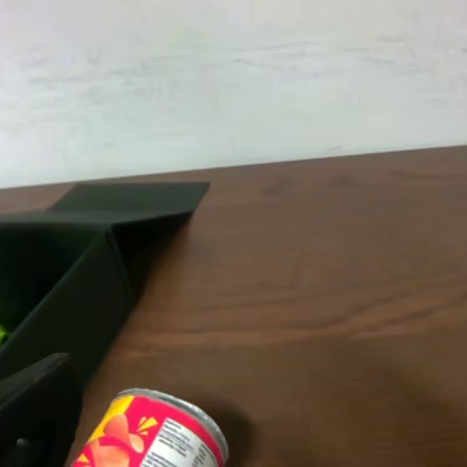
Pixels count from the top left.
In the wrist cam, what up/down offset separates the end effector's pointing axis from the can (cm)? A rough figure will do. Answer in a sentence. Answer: You need 9 cm down.
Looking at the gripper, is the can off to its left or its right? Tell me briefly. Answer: Left!
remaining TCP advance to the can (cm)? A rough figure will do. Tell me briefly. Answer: Approximately 6 cm.
